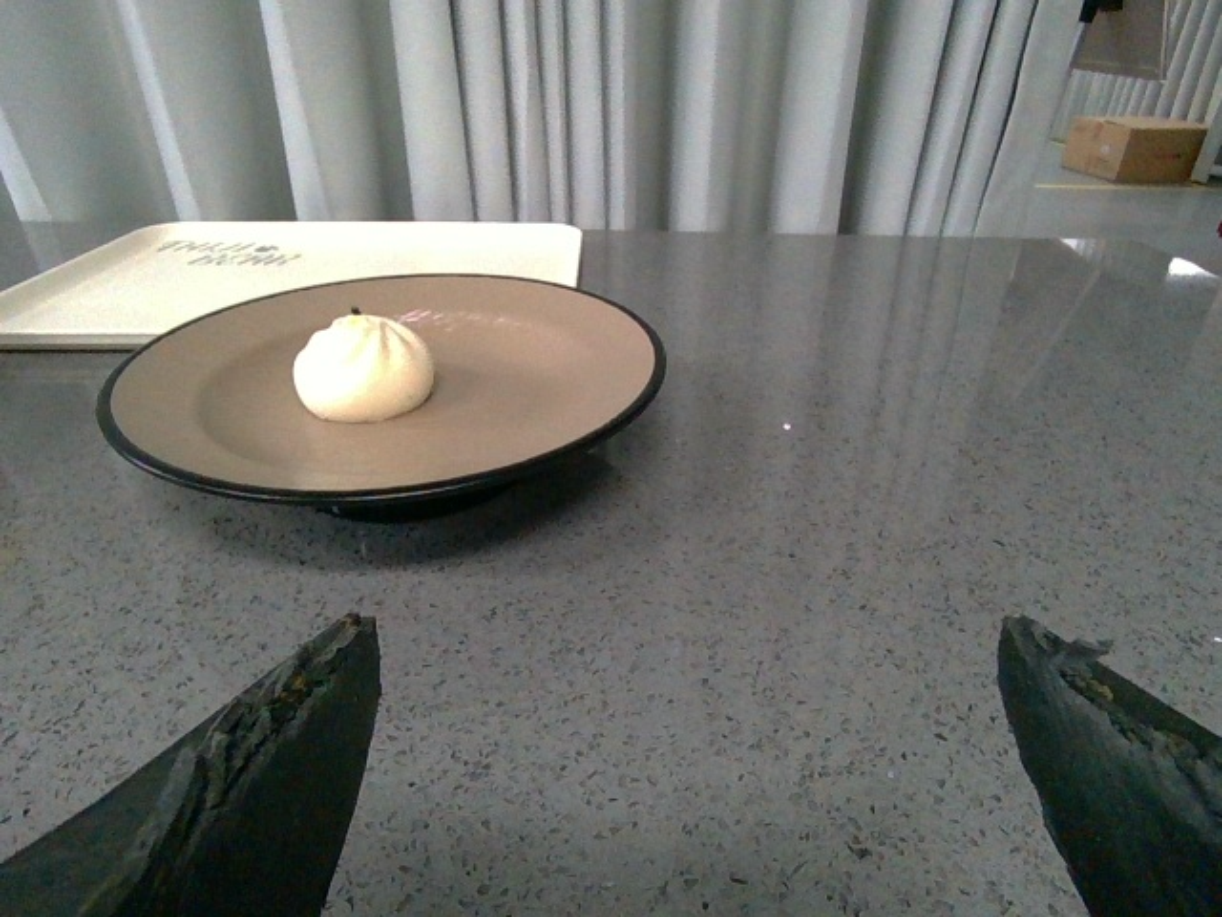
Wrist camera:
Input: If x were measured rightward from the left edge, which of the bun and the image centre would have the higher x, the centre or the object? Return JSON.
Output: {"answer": "the centre"}
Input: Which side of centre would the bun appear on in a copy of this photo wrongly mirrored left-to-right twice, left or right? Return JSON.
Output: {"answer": "left"}
